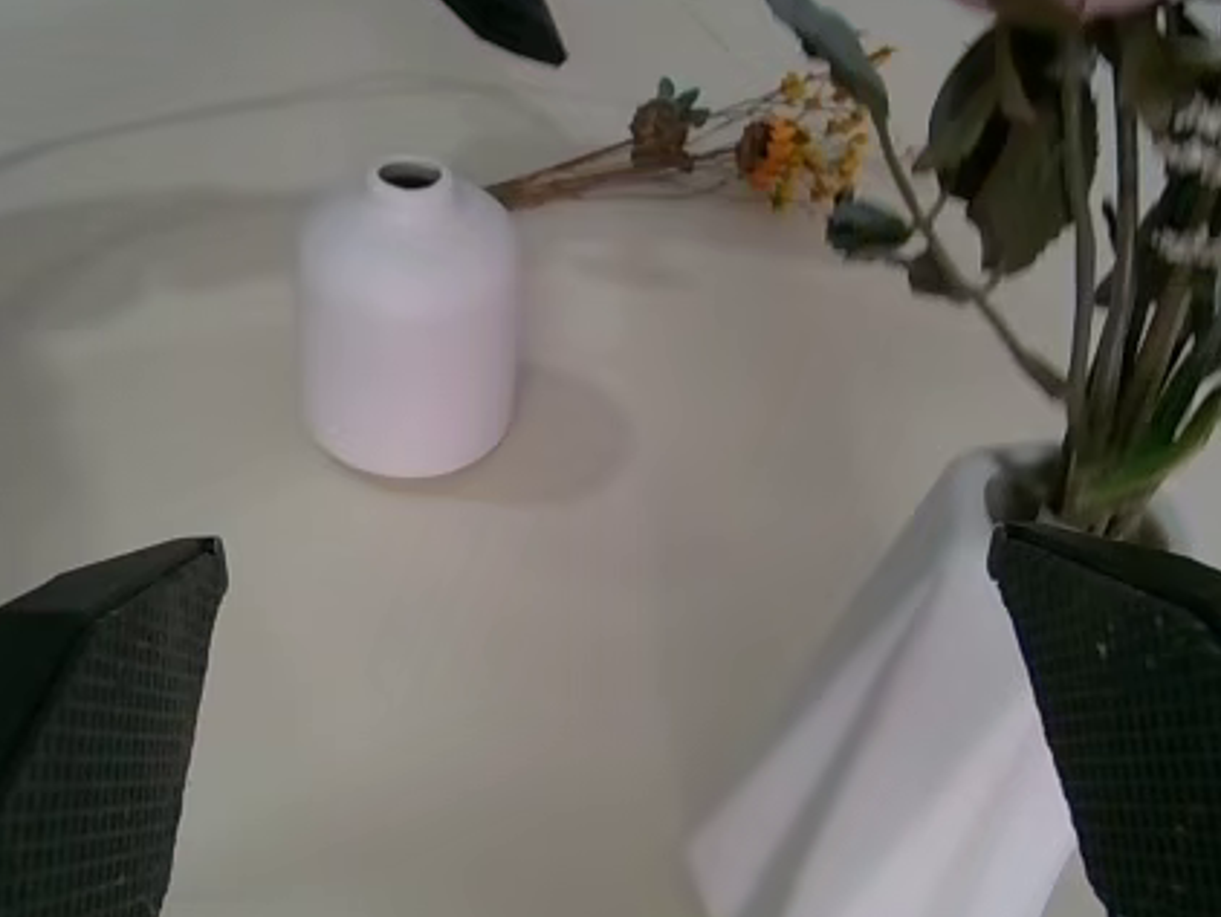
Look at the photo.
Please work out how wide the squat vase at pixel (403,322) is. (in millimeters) about 71 millimeters
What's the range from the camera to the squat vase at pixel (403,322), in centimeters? about 34.8 centimeters
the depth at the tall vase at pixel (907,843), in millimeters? about 230 millimeters
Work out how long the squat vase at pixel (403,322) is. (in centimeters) about 10.4 centimeters
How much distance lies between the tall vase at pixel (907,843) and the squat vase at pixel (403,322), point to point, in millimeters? about 204 millimeters
